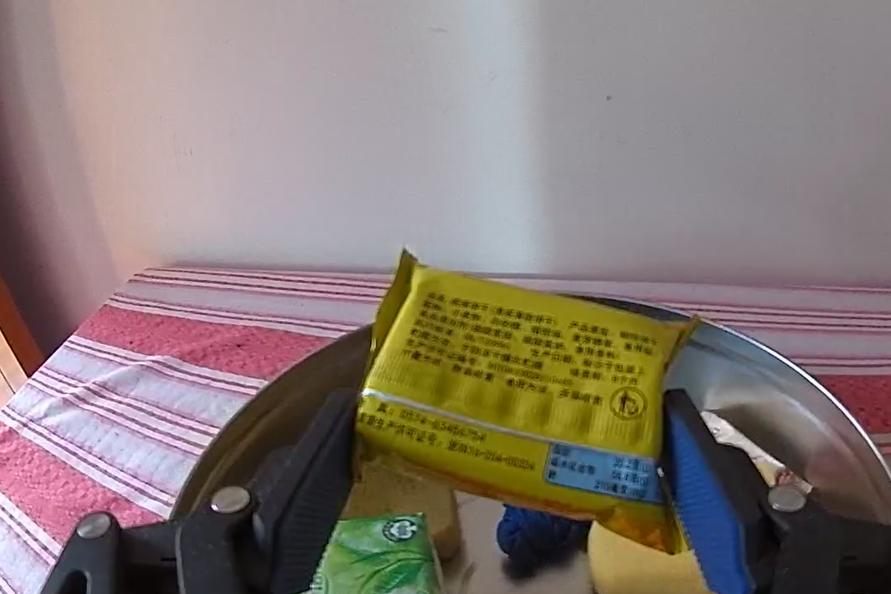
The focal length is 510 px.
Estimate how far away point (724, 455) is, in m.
0.087
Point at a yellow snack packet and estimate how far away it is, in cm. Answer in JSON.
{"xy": [524, 386], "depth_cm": 11.0}
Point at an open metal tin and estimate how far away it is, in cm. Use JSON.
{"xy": [849, 431], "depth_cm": 15.5}
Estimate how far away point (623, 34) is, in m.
0.298
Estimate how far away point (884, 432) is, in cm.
21.9
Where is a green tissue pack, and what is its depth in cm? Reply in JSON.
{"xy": [370, 586], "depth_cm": 12.2}
